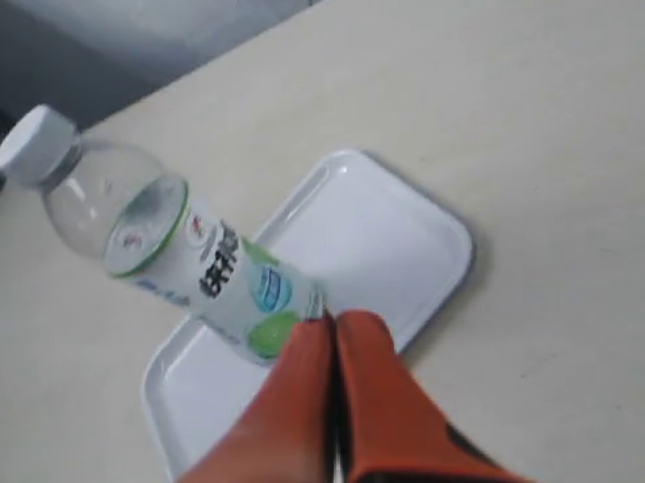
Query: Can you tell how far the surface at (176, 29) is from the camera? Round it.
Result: about 86 cm
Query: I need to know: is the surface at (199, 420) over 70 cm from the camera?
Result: no
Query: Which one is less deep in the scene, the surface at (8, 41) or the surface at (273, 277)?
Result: the surface at (273, 277)
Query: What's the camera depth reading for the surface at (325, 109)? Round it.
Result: about 60 cm
